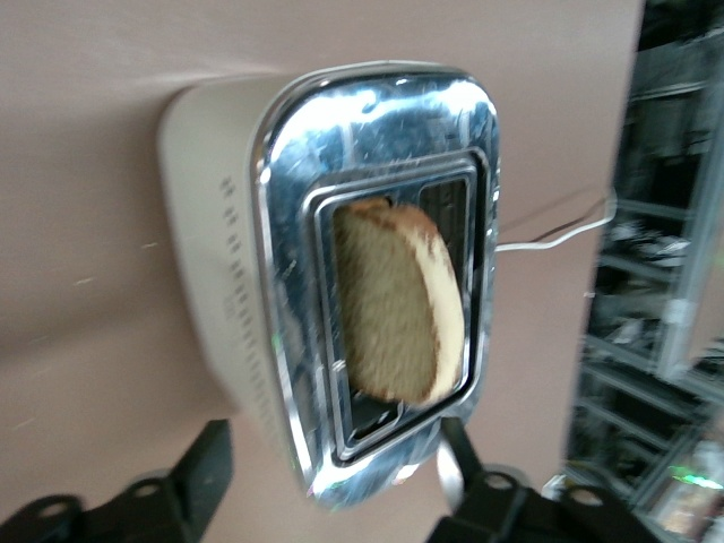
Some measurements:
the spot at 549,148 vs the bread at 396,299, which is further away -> The spot at 549,148.
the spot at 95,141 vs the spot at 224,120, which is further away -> The spot at 95,141.
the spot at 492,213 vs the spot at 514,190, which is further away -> The spot at 514,190.
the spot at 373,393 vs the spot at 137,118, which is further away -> The spot at 137,118.
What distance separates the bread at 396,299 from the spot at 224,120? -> 11 cm.
